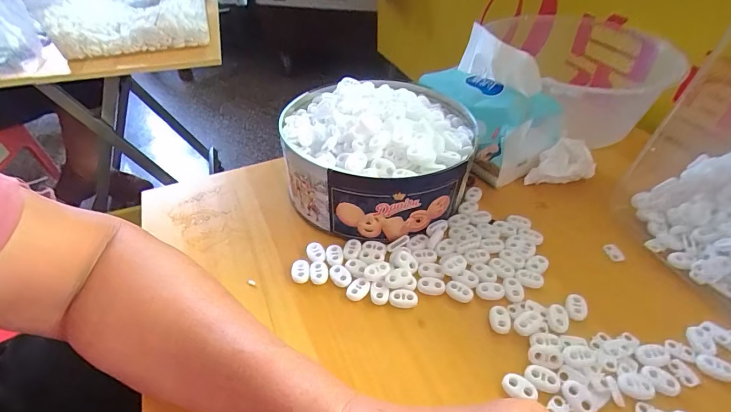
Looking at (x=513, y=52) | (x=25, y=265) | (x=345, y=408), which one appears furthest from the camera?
(x=513, y=52)

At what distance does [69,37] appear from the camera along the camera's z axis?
2.194 feet

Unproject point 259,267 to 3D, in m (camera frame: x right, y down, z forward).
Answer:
(-0.094, 0.055, 0.342)

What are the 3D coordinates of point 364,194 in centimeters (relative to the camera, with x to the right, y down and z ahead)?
(-0.1, -0.9, 32.2)

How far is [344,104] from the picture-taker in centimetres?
38.2

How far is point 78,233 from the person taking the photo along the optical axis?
0.24 m

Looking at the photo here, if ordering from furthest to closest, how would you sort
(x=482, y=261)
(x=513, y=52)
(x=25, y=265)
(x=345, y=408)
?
(x=513, y=52)
(x=482, y=261)
(x=25, y=265)
(x=345, y=408)

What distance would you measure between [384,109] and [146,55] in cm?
55.7

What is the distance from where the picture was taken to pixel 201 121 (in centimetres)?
157.2

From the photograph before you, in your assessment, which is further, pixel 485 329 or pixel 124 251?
pixel 485 329

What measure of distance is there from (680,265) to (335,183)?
29.5 cm

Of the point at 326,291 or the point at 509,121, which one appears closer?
the point at 326,291

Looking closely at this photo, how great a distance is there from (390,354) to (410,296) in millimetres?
46

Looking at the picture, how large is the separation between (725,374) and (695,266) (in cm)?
8.6

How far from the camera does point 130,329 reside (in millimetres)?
230

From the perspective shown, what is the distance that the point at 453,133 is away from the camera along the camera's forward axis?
367mm

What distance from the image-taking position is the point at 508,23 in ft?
1.85

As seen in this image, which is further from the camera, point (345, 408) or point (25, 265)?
point (25, 265)

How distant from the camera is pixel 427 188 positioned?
0.32m

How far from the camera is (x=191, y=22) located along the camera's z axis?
72.1 cm

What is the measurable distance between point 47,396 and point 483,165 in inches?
19.45

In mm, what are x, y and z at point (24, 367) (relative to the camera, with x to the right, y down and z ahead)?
(-337, 159, 382)

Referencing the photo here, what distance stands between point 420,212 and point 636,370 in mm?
190
